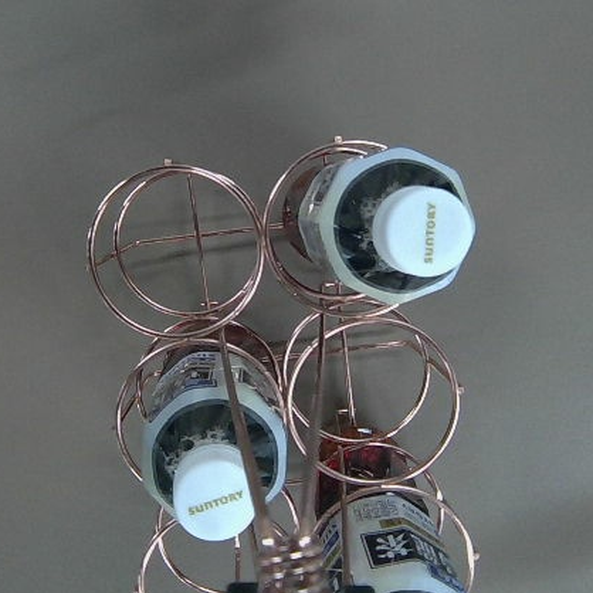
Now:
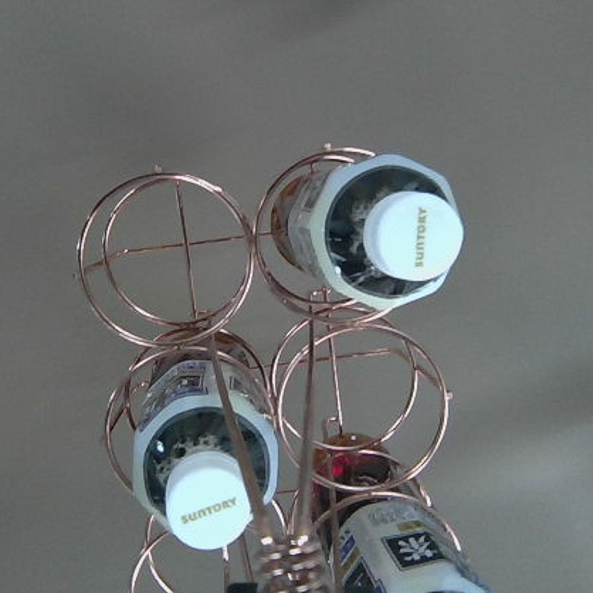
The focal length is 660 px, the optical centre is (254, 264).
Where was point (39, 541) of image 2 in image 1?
out of view
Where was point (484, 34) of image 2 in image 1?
[502, 43]
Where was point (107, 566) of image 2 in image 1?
out of view
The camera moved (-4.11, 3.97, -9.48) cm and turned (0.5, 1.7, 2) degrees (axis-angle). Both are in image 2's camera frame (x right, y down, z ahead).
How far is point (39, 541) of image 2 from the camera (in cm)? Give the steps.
Same point in image 1: out of view, so can't triangulate
Depth ~ 55.7 cm
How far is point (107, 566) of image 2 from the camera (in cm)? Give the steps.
Same point in image 1: out of view, so can't triangulate
Depth ~ 55.8 cm
